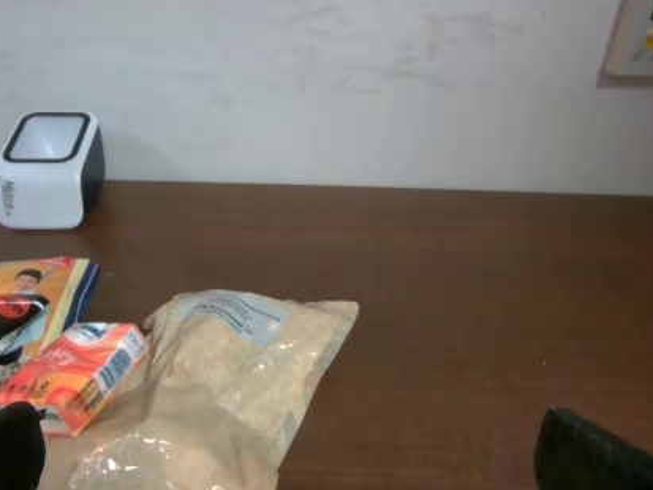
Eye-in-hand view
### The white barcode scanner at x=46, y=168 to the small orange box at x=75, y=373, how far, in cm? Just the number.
28.1

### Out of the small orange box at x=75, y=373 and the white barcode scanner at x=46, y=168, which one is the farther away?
white barcode scanner

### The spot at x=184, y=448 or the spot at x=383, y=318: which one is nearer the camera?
spot at x=184, y=448

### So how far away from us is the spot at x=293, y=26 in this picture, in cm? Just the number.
54.1

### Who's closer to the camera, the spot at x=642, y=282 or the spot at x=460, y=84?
spot at x=642, y=282

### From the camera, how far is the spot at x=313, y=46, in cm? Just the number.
55.2

